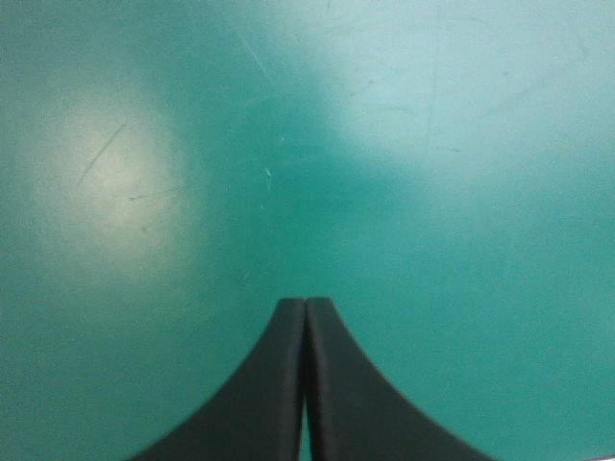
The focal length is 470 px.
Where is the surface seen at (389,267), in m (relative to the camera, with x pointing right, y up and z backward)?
(0.036, -0.025, -0.199)

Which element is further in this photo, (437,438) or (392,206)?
(392,206)

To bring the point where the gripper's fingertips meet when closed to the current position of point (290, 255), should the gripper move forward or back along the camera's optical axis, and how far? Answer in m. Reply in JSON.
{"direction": "forward", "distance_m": 0.080}

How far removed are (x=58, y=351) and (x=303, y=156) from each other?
0.139 m

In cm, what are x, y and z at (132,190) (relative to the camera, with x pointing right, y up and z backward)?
(-7.0, 0.7, -19.5)

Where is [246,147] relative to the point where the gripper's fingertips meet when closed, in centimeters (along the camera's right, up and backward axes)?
(-2.4, 5.5, -6.8)

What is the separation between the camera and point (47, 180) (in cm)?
19.5

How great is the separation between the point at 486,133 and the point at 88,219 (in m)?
0.163

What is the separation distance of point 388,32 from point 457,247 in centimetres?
9.0

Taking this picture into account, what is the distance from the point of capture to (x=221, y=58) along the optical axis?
7.10 inches

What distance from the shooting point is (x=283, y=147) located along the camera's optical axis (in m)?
0.188

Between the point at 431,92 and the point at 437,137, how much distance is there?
0.017 meters

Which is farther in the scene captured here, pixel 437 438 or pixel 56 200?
pixel 56 200

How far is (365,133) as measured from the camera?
0.187m

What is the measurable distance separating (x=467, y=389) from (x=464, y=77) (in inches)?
5.25

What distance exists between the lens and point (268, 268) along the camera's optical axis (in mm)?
201

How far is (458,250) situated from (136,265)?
135 millimetres

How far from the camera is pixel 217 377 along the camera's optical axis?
0.213m

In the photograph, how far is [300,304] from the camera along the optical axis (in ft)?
0.363

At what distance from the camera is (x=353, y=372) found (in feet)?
0.269

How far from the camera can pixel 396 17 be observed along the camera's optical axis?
174 mm

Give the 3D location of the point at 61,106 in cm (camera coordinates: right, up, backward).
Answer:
(-9.4, 3.9, -18.7)

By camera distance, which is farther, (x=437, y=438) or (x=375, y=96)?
(x=375, y=96)

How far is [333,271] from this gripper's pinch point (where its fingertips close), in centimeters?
8.3

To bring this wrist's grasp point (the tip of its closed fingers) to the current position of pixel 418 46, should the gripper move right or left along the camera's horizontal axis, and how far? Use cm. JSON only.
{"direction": "right", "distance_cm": 4.1}
